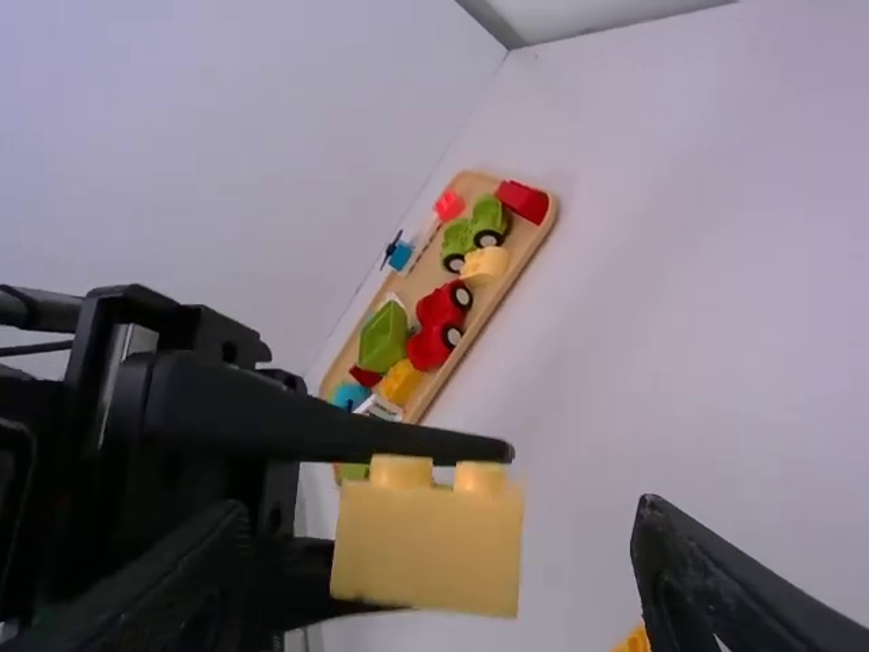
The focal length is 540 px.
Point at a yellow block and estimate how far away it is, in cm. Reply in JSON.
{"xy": [427, 550], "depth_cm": 9.1}
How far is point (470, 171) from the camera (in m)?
0.681
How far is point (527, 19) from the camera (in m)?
0.734
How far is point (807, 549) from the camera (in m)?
0.229
